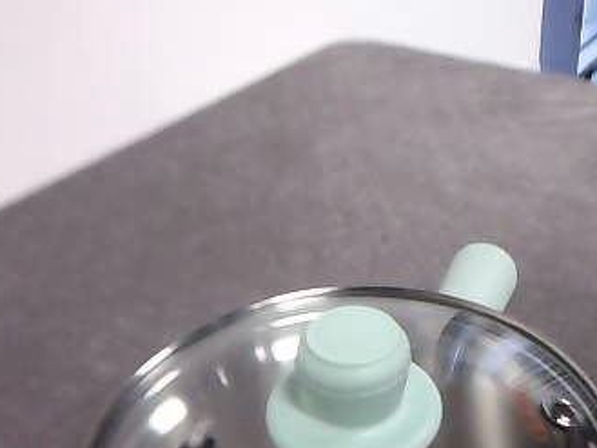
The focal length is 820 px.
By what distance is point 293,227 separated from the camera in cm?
63.2

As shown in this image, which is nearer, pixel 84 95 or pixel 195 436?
pixel 195 436

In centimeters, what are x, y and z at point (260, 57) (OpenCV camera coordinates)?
(-4.0, -17.9, 90.4)

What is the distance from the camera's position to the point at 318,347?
8.51 inches

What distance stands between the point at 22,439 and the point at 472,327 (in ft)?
0.938

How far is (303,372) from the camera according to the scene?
8.68 inches

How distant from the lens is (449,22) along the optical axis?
1.230m

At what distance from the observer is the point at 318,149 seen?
2.446ft

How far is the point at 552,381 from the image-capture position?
0.855ft

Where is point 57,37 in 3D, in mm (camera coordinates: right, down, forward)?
(-191, -149, 697)

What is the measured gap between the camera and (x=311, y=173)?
70.8cm

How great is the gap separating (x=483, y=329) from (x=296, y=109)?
56.9cm

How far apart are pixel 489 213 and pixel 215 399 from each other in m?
0.401

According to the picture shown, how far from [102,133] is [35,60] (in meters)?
0.092

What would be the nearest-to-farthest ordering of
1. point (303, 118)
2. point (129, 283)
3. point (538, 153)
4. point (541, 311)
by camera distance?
point (541, 311)
point (129, 283)
point (538, 153)
point (303, 118)

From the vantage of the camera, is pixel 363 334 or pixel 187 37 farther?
pixel 187 37

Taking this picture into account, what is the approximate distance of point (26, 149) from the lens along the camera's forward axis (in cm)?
70.1

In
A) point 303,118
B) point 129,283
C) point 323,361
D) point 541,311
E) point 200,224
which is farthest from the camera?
point 303,118

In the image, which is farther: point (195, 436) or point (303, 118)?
point (303, 118)

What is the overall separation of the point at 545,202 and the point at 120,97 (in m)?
0.385

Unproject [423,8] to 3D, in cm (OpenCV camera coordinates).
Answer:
(17.6, -30.3, 115.8)

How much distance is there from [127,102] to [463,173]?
309 millimetres

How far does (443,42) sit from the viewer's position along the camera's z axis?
1.229 meters
